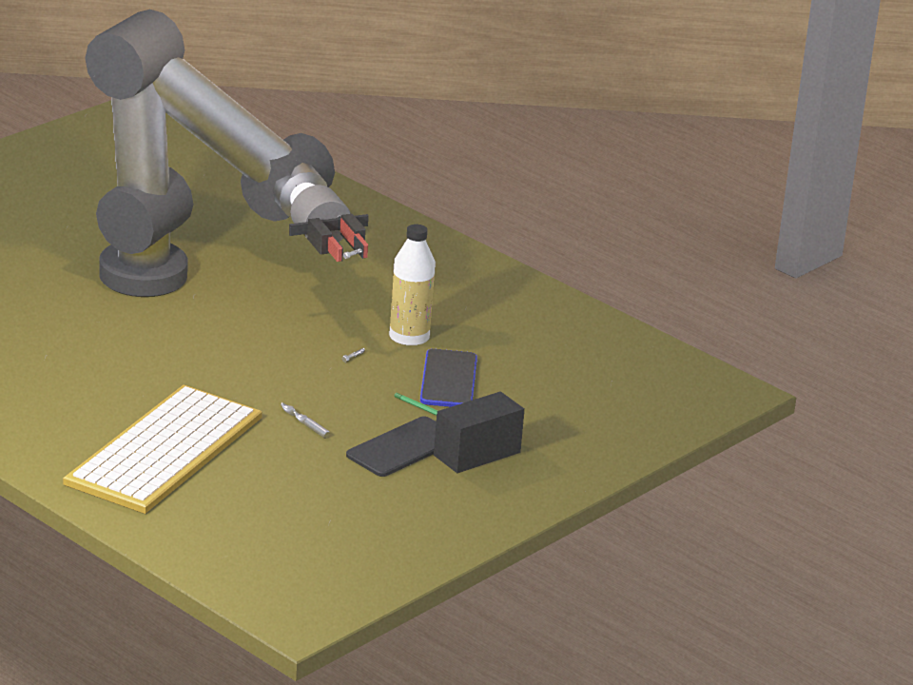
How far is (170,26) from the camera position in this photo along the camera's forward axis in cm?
449.9

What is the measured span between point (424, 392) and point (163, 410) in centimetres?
38.0

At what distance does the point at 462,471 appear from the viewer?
4238 millimetres

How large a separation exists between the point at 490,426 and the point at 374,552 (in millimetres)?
289

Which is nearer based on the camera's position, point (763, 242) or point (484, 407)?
point (484, 407)

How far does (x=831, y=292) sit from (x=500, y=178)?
0.842m

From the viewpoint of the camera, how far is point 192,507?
4.110m

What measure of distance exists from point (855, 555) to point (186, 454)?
1.922 metres

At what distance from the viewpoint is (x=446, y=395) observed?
440.2cm

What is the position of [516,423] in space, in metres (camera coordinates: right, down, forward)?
(0.083, 0.112, 4.263)

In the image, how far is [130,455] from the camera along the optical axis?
13.736 feet

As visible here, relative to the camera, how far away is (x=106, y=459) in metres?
4.170

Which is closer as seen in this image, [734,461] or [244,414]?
[244,414]

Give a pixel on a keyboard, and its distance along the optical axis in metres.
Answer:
(163, 449), 4.200 metres

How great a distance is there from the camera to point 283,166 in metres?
4.603

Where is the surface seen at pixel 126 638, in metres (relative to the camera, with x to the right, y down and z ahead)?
(-0.571, 0.512, 5.342)

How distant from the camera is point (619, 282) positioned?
663.0 cm

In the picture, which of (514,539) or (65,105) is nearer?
(514,539)
